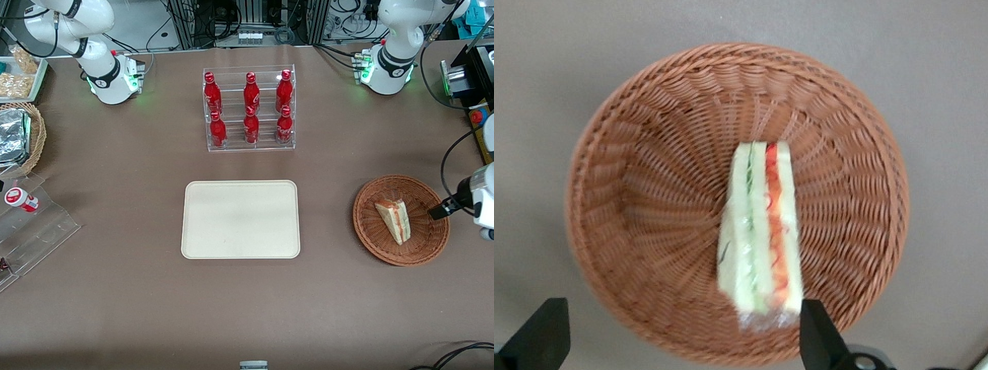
<question>What's the horizontal offset of the sandwich at x=762, y=230 from the tool tip in this view?</question>
<answer>right: 4.7 cm</answer>
